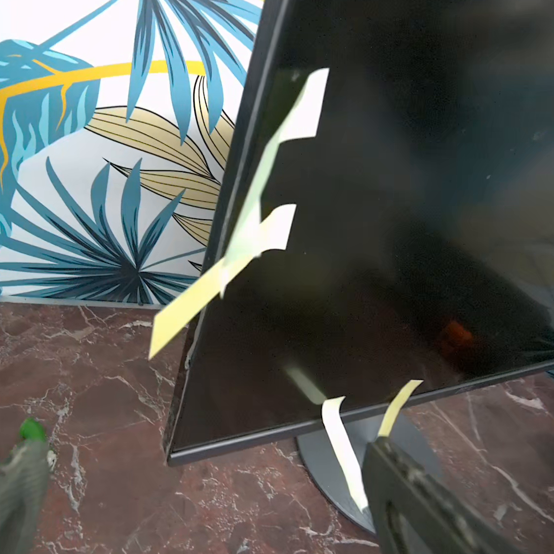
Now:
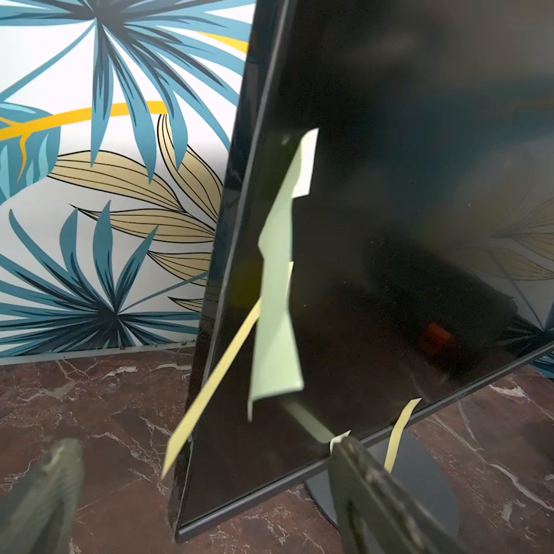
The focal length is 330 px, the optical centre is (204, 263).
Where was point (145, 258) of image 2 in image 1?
[170, 219]
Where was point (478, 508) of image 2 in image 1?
[470, 503]
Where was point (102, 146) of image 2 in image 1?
[139, 102]
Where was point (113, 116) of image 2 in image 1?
[152, 73]
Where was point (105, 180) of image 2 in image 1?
[139, 137]
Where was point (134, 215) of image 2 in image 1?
[163, 175]
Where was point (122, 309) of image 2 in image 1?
[143, 267]
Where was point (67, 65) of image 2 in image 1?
[111, 17]
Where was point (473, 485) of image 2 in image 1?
[469, 482]
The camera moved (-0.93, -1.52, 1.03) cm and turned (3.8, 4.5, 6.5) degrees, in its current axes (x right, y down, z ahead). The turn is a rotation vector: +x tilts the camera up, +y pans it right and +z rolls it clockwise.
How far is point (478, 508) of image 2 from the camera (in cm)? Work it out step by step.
Same point in image 1: (470, 503)
Lens distortion: small, but non-square pixels can throw off triangulation
Depth by eye ≈ 42.2 cm
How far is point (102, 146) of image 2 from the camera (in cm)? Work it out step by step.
Same point in image 1: (139, 102)
Lens distortion: small, but non-square pixels can throw off triangulation
Depth by eye ≈ 45.8 cm
